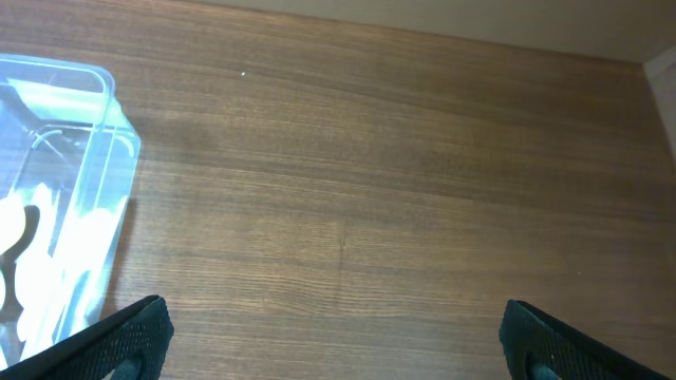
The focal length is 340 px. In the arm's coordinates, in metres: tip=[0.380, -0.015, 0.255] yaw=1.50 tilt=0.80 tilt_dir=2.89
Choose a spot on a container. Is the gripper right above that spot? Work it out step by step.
Container: at (69, 137)
Where the gripper would land: (286, 316)
Error right in the image ≈ -0.241 m
Error up in the image ≈ 0.175 m
Image right, in the arm's axes = (cos(yaw), sin(yaw)) = (cos(1.50), sin(1.50)) = (0.071, 0.997)
Image up, in the arm's axes = (-sin(yaw), cos(yaw)) = (-0.997, 0.071)
Move = error right × image right + error up × image up = -0.241 × (0.071, 0.997) + 0.175 × (-0.997, 0.071) = (-0.192, -0.228) m
Goal = tip + move = (0.380, -0.015) + (-0.192, -0.228) = (0.188, -0.243) m
Length of the move = √((-0.192)² + (-0.228)²) = 0.298 m
Lined up (within 0.02 m)? 0.298 ≥ 0.02, so no
